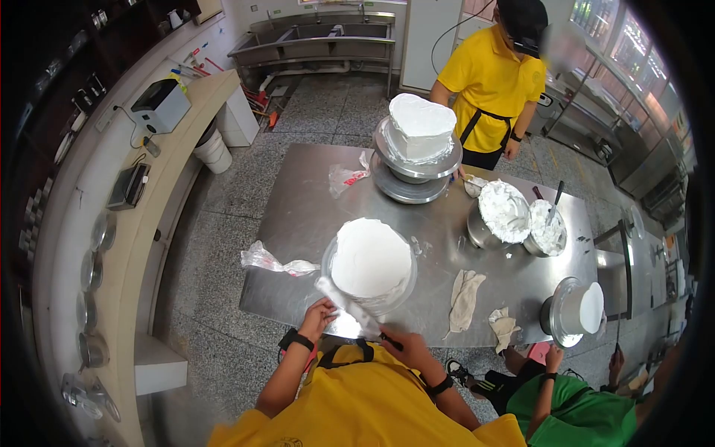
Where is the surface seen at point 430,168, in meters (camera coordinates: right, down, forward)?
(0.226, -0.160, 0.633)

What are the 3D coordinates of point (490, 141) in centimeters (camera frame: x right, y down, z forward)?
(65.5, -39.0, 90.6)

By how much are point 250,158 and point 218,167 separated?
0.324m

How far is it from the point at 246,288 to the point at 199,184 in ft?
5.254

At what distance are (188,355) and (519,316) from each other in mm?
2128

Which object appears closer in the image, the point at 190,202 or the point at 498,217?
the point at 498,217

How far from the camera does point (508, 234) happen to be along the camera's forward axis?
59.7 cm

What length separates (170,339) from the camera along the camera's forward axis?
125.6 cm

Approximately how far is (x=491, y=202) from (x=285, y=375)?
2.652 ft

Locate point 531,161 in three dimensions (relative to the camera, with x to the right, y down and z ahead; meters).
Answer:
(1.899, -0.661, 1.824)

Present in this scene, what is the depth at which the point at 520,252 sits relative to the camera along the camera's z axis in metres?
0.808

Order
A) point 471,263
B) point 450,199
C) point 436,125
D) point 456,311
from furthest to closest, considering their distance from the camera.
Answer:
1. point 450,199
2. point 471,263
3. point 456,311
4. point 436,125

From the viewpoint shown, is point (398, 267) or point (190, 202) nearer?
point (398, 267)

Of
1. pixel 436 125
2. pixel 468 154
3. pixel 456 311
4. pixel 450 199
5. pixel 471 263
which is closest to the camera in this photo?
pixel 436 125

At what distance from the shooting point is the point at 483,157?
108.0cm

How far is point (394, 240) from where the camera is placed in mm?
600

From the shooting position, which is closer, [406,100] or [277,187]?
[406,100]

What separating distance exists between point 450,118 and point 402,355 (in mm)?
633

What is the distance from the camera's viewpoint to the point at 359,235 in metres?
0.612

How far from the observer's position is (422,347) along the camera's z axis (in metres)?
0.450

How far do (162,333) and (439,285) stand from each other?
2.110 metres

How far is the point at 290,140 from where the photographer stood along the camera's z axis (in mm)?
2013

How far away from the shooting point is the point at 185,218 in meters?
1.664
